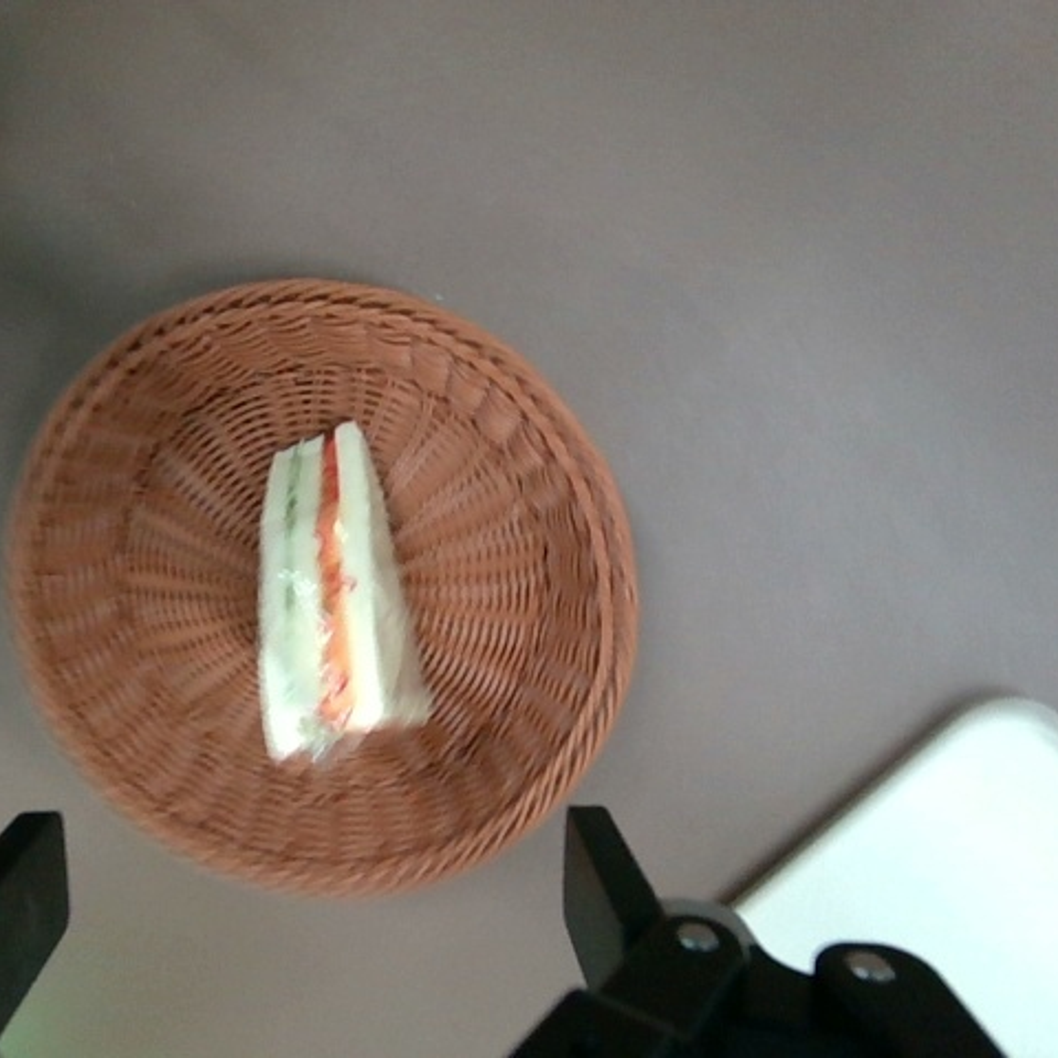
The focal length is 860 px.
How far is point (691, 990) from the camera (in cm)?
9.6
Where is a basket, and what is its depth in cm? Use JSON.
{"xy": [135, 554], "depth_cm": 43.5}
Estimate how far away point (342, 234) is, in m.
0.407
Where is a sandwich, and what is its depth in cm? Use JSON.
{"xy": [333, 596], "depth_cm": 34.4}
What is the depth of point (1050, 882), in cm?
43.9
